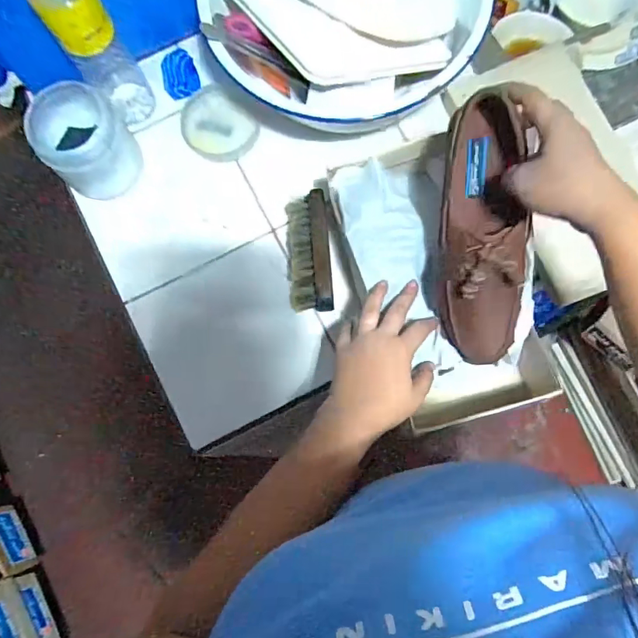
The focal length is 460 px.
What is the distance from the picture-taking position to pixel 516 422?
130.4 centimetres

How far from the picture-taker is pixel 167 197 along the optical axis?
0.639m

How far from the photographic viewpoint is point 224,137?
64.1 cm

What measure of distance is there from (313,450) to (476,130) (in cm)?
32.5

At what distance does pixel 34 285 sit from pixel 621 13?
1787 millimetres

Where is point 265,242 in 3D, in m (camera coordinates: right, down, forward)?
(-0.060, -0.085, 0.595)

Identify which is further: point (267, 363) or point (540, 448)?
point (540, 448)

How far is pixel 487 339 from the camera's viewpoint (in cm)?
43.6

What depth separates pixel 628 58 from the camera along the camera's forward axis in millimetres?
821

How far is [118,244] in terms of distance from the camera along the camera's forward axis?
62.2cm

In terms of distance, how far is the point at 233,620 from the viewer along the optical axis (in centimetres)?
21.1

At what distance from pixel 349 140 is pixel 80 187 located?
0.332 metres

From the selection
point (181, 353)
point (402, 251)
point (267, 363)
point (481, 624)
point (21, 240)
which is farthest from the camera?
point (21, 240)

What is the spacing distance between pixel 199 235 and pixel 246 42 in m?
0.210

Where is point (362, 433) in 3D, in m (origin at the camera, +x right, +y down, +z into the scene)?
(0.039, 0.101, 0.387)

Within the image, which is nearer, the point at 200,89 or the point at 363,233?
the point at 363,233

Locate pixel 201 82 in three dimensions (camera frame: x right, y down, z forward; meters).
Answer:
(-0.144, -0.290, 0.673)

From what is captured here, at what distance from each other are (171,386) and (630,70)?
0.895m

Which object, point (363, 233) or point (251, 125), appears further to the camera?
point (251, 125)

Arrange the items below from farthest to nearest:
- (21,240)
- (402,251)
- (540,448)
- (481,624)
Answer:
(21,240) → (540,448) → (402,251) → (481,624)

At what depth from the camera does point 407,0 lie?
0.612m

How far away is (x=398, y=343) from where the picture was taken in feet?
1.375

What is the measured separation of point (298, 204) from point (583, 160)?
31.3cm
